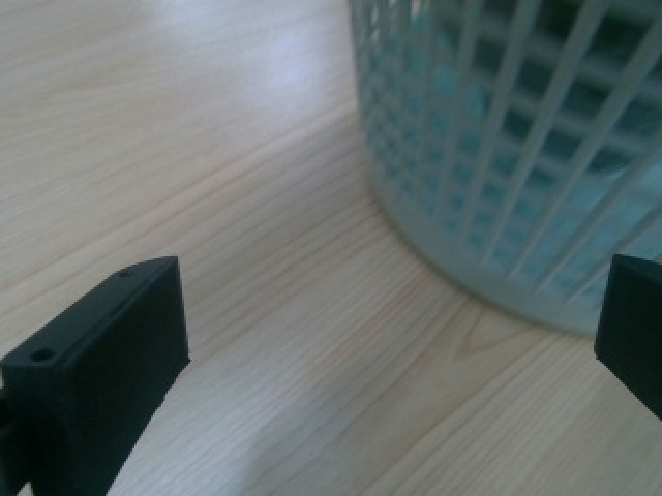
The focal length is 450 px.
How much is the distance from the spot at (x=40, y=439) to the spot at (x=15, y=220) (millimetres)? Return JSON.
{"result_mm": 168}
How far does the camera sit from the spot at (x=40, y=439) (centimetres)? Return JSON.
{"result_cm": 6.0}
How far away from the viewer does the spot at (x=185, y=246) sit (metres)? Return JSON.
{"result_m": 0.186}
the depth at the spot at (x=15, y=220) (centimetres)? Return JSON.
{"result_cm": 19.3}
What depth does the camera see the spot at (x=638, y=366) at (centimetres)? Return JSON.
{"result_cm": 8.0}
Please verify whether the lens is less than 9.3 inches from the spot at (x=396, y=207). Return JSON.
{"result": true}
